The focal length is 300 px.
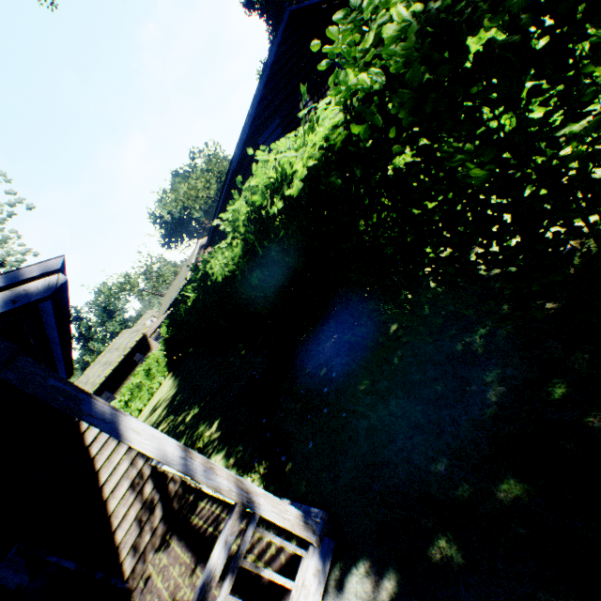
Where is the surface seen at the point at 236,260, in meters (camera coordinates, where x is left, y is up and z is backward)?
(0.91, 0.56, -4.23)

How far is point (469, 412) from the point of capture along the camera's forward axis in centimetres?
296

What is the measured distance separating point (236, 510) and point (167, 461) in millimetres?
821

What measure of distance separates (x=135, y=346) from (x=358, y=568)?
3828cm

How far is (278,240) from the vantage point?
3.86 m

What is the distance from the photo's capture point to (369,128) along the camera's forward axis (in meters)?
2.06

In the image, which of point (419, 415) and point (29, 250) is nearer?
point (419, 415)

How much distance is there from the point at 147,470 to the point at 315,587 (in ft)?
17.1

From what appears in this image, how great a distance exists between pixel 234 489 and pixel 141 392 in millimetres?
26170

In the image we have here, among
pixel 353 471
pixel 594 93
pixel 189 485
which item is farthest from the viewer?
pixel 189 485

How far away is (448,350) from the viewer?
3662 mm

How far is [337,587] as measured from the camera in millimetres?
2865

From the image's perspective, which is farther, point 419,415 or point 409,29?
point 419,415

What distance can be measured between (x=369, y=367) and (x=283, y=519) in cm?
239

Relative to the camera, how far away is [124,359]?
34250 mm

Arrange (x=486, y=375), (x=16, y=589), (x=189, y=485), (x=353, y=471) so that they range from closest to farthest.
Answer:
(x=486, y=375)
(x=353, y=471)
(x=189, y=485)
(x=16, y=589)

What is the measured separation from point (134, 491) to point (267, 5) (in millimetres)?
68573

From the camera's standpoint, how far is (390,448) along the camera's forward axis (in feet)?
11.2

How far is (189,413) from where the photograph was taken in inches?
468

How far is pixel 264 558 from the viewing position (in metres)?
3.68

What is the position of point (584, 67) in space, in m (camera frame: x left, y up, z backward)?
(-1.33, 1.10, -1.41)

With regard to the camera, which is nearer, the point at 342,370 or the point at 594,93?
the point at 594,93

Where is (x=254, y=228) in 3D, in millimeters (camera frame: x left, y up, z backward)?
(530, 819, -3424)
